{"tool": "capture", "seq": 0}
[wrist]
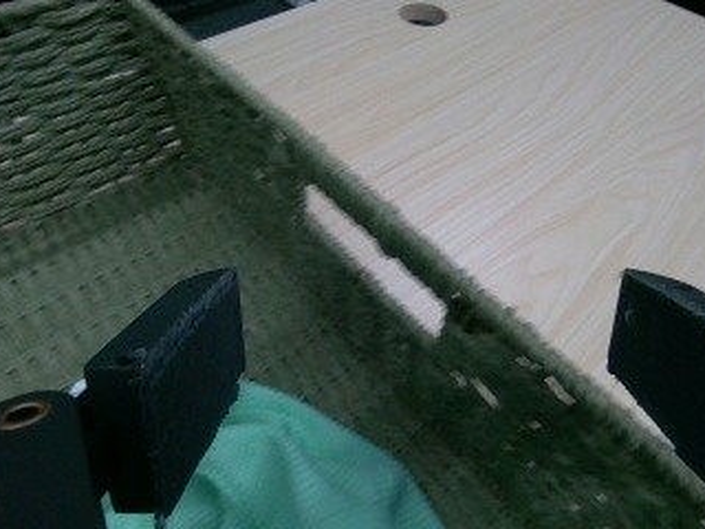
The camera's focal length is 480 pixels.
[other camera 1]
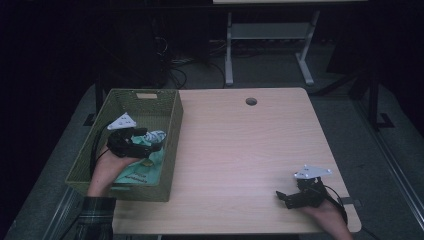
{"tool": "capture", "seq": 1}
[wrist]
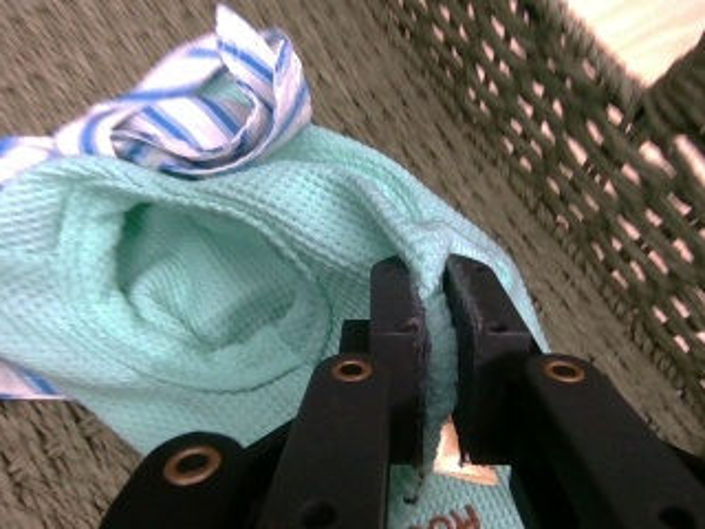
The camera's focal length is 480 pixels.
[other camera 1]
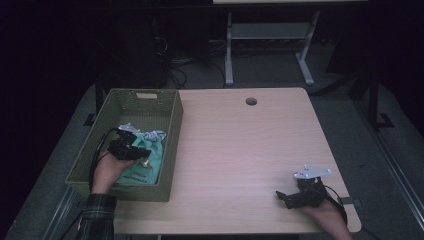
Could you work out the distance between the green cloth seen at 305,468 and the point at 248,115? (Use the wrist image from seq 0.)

5.3 inches

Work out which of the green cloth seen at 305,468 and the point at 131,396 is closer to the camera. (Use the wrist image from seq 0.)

the point at 131,396

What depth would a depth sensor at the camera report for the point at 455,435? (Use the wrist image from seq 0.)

8.3 inches

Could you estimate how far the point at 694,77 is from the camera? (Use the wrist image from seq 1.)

3.8 inches

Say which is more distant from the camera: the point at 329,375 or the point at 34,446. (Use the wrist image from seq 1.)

the point at 34,446

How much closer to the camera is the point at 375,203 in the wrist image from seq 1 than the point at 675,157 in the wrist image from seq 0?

9.6 inches

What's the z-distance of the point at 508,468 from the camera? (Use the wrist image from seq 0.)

7.3 inches

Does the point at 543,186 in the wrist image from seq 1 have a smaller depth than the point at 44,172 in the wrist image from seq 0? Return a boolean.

true

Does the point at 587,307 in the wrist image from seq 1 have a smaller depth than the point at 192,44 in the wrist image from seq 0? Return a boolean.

true

